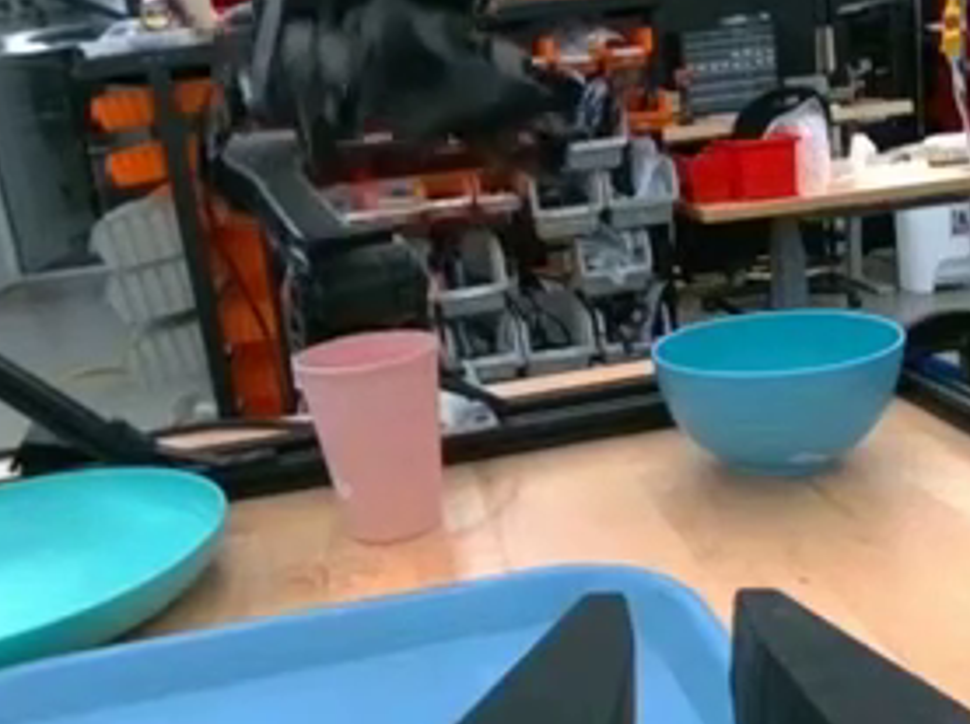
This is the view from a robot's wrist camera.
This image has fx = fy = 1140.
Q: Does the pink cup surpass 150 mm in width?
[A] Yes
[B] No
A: B
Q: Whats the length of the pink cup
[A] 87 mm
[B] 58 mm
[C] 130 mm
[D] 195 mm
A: C
